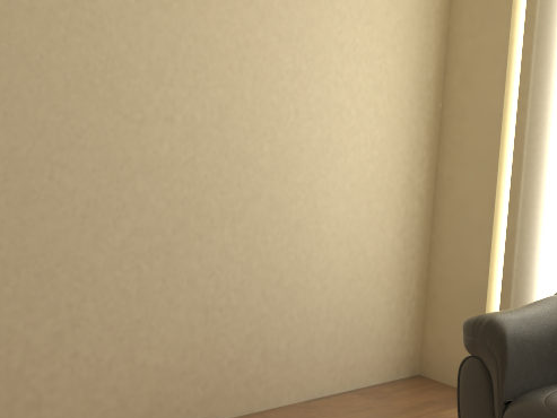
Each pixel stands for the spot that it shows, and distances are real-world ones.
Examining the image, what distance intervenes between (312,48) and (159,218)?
103 centimetres

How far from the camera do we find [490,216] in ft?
15.5

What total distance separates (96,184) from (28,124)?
0.36 metres

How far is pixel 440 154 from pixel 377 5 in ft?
2.79

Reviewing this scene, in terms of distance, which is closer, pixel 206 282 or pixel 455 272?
pixel 206 282

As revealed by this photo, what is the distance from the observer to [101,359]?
12.2ft

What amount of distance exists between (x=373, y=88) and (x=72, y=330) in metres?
1.78

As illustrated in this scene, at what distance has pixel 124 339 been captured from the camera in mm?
3766

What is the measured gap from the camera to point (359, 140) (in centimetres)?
451

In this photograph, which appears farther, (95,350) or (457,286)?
(457,286)

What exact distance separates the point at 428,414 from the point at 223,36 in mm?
1885

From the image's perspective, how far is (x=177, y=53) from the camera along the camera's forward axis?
373 cm

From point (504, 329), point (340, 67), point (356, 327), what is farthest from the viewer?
point (356, 327)

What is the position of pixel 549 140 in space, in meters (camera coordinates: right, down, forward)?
(1.19, -0.30, 4.46)

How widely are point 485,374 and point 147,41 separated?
167 cm

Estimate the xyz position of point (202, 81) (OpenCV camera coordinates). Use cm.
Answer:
(-29, -49, 383)

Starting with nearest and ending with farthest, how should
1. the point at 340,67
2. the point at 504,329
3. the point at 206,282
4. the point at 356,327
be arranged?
the point at 504,329, the point at 206,282, the point at 340,67, the point at 356,327

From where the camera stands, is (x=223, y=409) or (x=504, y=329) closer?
(x=504, y=329)

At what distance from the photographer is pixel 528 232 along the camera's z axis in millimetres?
4557

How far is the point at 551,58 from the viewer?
4.42 m

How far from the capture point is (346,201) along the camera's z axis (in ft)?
14.8

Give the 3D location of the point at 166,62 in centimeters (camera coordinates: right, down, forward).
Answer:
(-42, -55, 370)

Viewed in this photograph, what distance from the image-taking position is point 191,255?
3928 mm
